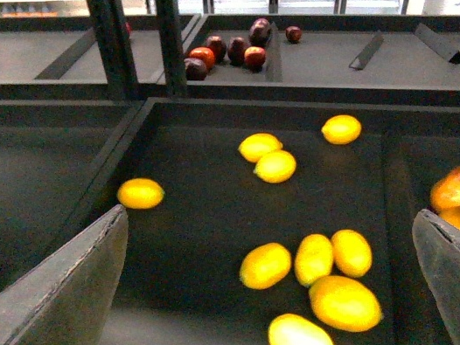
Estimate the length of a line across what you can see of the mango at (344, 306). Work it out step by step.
Physical span ≈ 6.8 cm
Opposite edges: (333, 328), (357, 281)
Span in pixels = √((357 - 333)² + (328 - 281)²) = 53 px
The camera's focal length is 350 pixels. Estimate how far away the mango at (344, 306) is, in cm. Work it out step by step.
Distance = focal length · physical span / span in pixels = 350 · 6.8 / 53 = 44.9 cm
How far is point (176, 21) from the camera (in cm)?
79.7
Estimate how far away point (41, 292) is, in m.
0.07
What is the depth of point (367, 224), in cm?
63.1
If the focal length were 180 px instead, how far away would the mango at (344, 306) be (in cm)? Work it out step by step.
Distance = focal length · physical span / span in pixels = 180 · 6.8 / 53 = 23.1 cm
